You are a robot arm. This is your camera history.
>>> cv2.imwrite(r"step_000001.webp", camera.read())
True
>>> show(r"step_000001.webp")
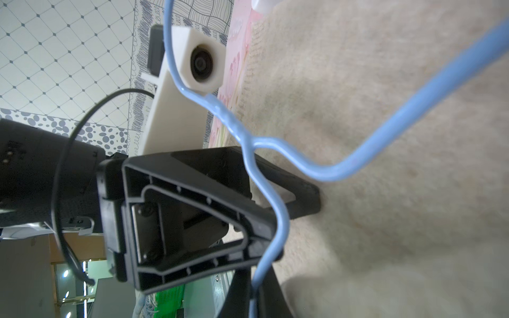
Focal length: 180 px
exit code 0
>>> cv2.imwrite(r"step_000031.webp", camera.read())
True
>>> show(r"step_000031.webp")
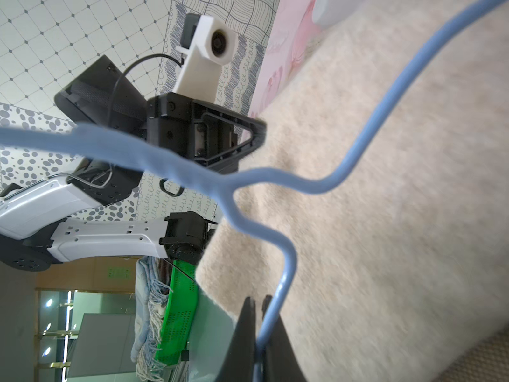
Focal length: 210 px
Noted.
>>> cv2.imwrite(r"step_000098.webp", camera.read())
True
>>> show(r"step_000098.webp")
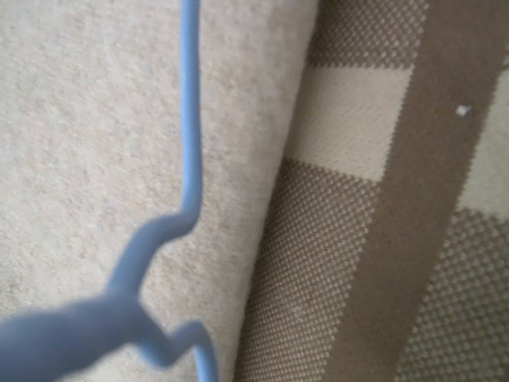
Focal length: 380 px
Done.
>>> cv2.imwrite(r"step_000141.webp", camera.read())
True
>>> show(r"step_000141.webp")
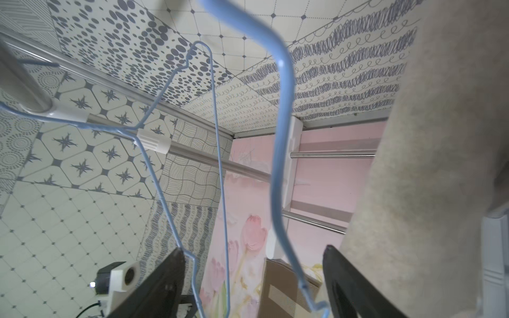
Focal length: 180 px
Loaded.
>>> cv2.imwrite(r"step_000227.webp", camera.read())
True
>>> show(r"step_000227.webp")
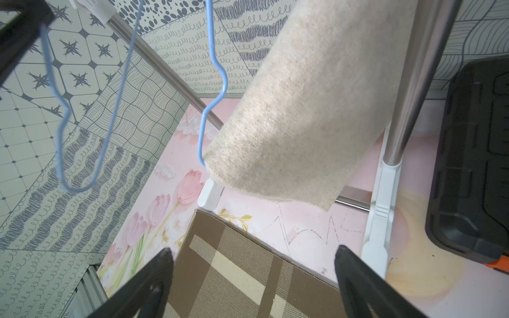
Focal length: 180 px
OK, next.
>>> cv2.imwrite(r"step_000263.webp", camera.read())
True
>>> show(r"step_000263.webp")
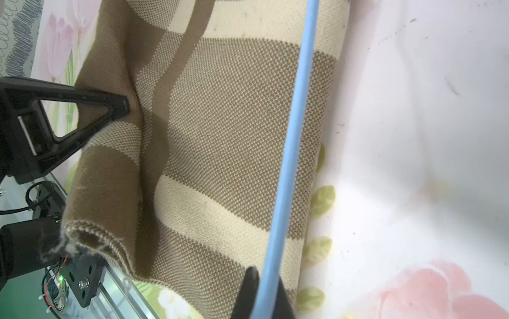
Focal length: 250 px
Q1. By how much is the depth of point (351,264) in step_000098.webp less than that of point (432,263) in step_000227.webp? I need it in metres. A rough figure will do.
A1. 0.13 meters

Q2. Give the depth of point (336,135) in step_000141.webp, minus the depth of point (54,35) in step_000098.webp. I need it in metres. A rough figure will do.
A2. 0.32 meters

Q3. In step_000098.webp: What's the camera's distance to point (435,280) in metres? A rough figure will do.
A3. approx. 0.11 meters

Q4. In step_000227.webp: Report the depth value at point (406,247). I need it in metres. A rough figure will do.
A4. approx. 0.28 meters

